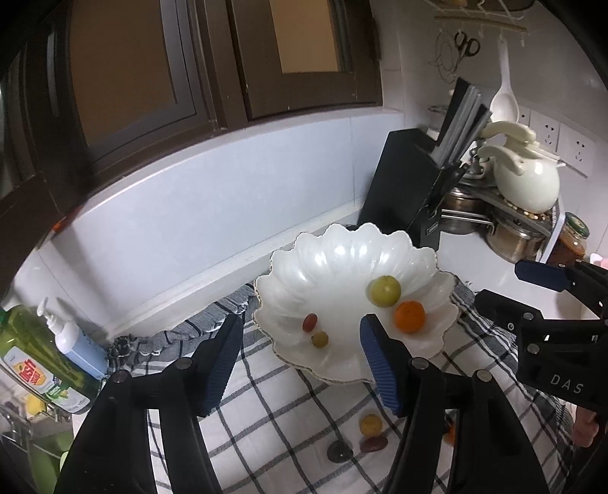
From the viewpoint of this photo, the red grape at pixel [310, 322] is 32.4 centimeters away.
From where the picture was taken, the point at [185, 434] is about 4.4 centimeters away.
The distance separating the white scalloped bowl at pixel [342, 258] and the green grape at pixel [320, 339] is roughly 15.9 centimeters.
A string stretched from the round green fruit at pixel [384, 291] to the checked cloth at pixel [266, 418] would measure 23.8 centimeters.
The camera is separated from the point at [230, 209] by 35.3 centimeters.
